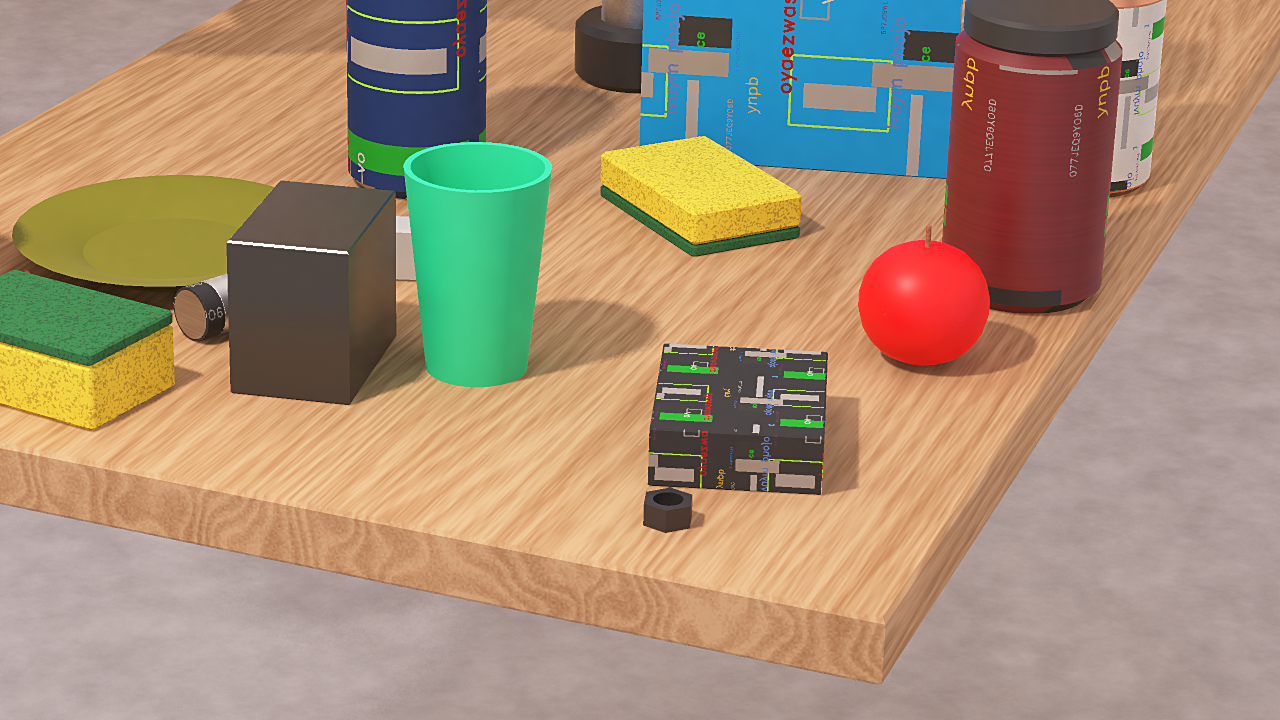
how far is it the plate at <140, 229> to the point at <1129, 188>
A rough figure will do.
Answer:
52 cm
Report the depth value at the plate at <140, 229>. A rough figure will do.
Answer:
I'd say 157 cm.
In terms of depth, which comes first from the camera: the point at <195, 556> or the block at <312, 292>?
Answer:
The closer one is the block at <312, 292>.
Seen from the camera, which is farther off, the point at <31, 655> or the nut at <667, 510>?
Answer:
The more distant is the point at <31, 655>.
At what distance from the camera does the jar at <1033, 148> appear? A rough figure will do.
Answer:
Close to 147 cm.
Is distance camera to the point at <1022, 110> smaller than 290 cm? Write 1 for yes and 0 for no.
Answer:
1
